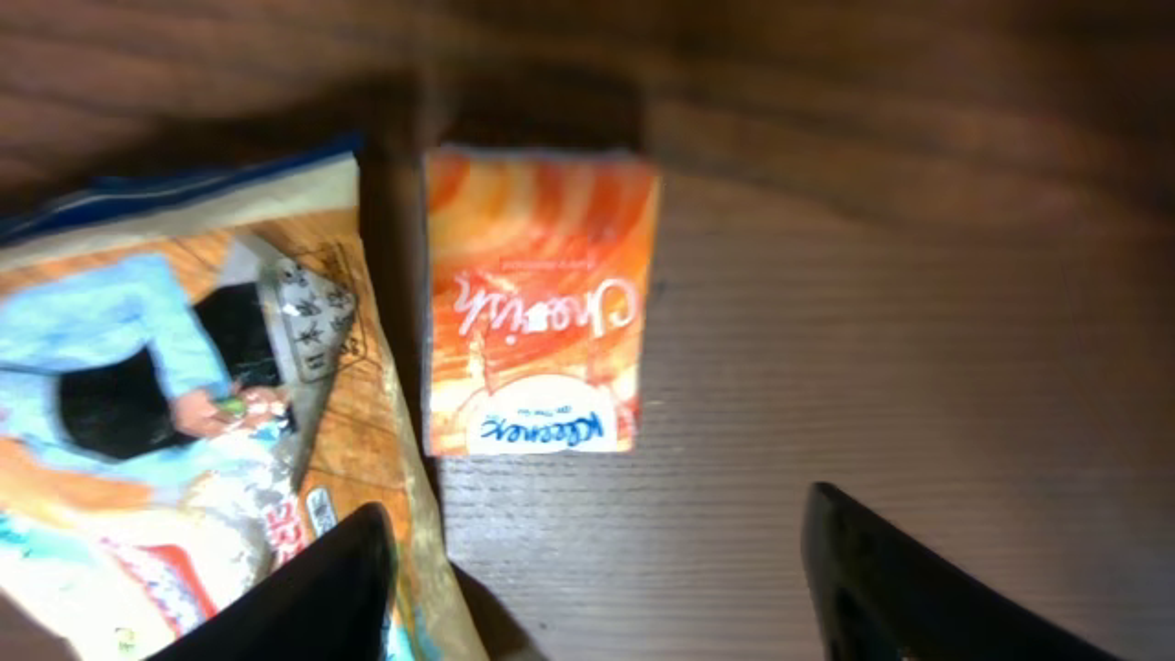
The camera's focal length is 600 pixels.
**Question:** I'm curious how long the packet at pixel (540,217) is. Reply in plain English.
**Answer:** 7.0 centimeters.

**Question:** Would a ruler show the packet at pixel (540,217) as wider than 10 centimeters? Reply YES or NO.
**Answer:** NO

